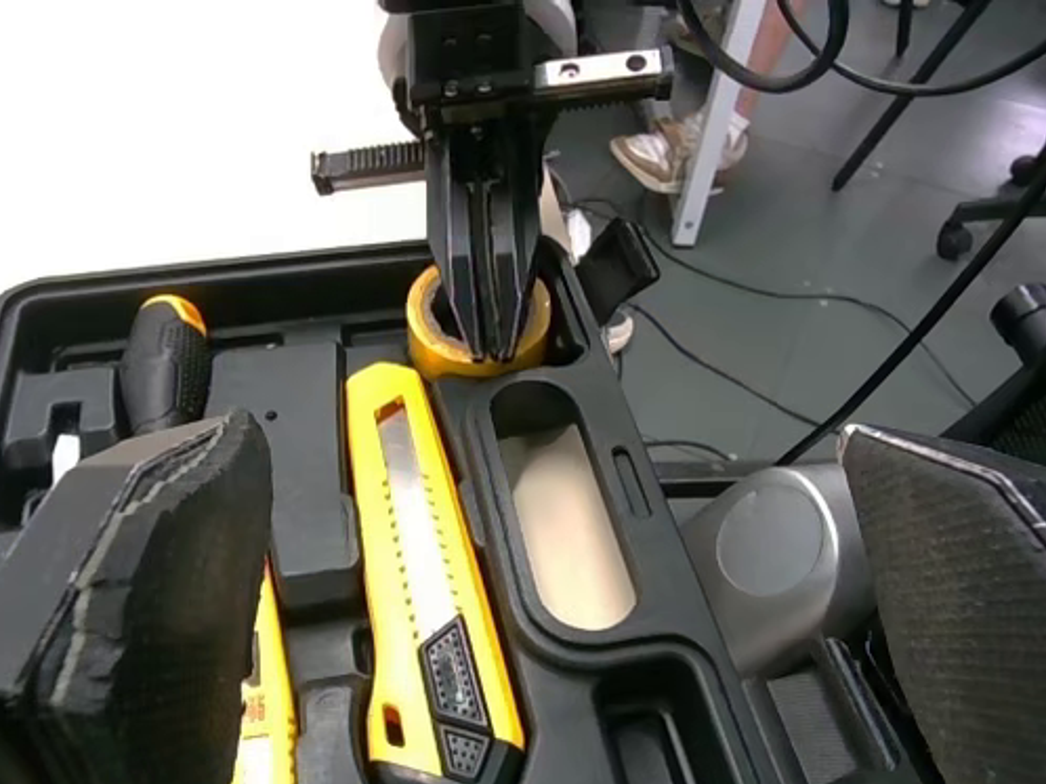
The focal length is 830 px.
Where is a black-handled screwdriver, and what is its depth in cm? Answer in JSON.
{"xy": [164, 362], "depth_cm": 23.7}
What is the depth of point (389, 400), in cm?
24.6
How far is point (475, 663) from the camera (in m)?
0.201
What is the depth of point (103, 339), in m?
0.260
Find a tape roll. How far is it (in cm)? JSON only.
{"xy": [440, 356], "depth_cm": 25.3}
